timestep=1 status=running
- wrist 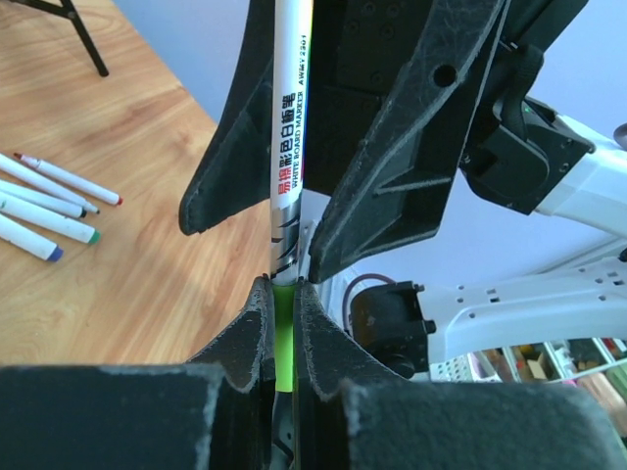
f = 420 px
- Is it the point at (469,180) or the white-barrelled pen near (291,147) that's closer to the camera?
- The white-barrelled pen near (291,147).
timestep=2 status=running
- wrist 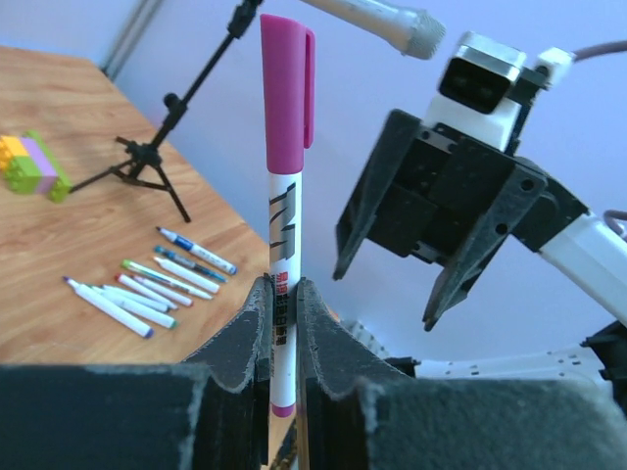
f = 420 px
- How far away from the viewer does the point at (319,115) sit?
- 772 mm.
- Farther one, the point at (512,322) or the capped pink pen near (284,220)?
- The point at (512,322).
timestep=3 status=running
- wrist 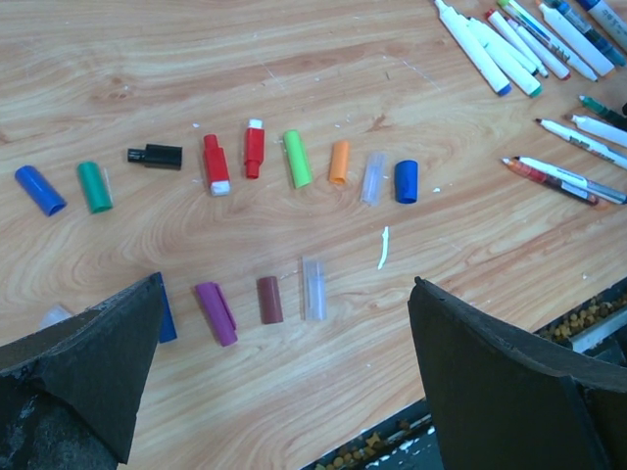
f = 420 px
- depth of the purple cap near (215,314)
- 257 mm.
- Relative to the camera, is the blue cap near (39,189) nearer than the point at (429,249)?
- Yes.
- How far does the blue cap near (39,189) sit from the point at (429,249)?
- 270 mm.
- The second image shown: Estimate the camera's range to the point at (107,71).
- 844 mm.
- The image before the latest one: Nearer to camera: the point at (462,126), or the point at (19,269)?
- The point at (462,126).
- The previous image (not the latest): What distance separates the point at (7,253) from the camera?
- 409 mm.
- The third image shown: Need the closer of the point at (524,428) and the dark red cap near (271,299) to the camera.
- The point at (524,428).
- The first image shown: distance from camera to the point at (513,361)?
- 4290 mm.
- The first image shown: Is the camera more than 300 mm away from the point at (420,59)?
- No.
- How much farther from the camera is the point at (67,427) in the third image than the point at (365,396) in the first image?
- 47 mm.
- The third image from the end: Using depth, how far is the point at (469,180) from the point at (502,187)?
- 20 mm.
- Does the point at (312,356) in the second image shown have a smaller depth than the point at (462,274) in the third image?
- Yes.
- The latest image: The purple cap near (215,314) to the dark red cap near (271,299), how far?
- 37 mm.
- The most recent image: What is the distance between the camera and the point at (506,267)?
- 358 mm.
